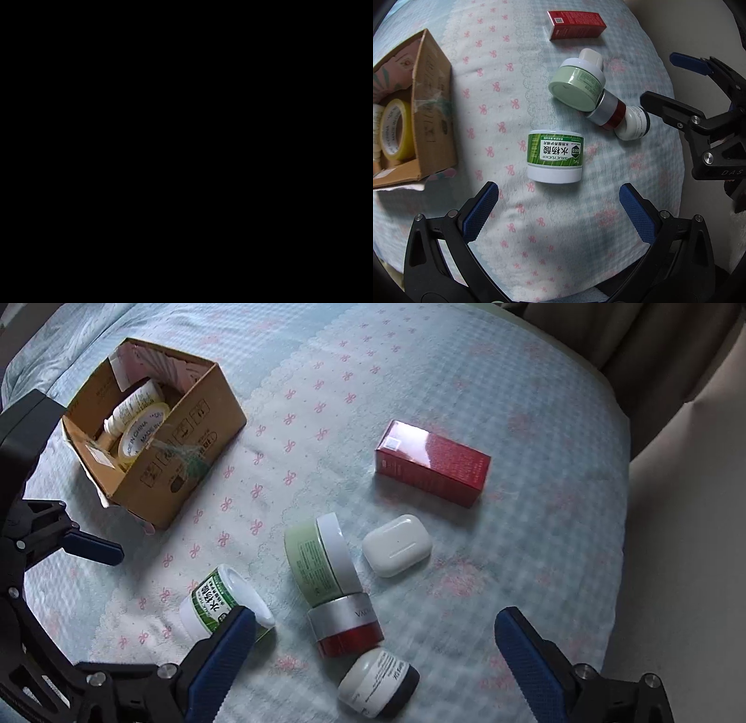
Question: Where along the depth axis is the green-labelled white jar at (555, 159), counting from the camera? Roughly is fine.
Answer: ~145 mm

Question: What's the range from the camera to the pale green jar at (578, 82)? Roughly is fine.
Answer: ~152 mm

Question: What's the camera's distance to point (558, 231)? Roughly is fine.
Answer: ~198 mm

